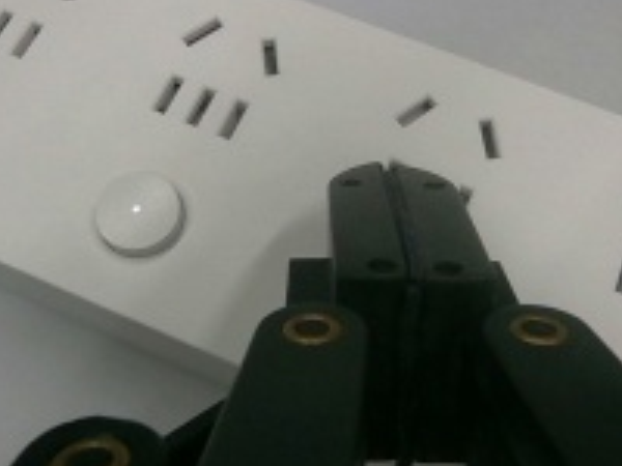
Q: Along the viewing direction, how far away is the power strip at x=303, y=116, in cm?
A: 12.1 centimetres
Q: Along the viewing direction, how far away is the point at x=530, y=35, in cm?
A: 16.4 centimetres
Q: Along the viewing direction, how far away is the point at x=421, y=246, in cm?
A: 8.6 centimetres
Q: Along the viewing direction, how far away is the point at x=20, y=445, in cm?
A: 13.2 centimetres
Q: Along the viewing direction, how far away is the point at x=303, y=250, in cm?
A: 11.1 centimetres
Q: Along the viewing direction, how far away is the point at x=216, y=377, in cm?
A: 12.6 centimetres
